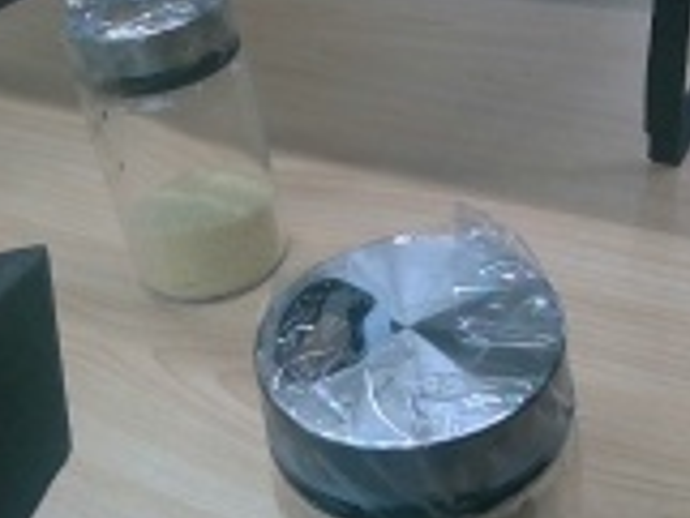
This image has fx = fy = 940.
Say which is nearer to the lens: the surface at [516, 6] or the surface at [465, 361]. the surface at [465, 361]
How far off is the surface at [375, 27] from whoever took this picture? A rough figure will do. 64 cm
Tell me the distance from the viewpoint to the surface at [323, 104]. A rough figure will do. 56 cm
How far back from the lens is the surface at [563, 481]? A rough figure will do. 20 cm
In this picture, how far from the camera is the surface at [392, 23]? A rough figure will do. 64 cm
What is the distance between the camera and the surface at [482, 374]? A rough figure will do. 19 cm
